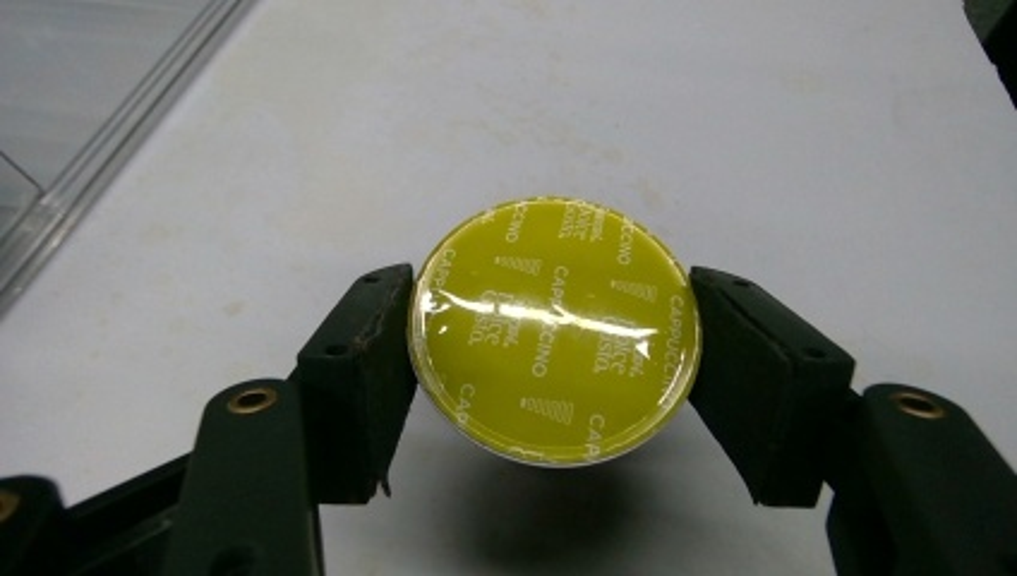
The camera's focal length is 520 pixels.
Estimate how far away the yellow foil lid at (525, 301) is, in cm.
8.4
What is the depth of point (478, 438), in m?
0.074
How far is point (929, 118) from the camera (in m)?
0.189
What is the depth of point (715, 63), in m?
0.209
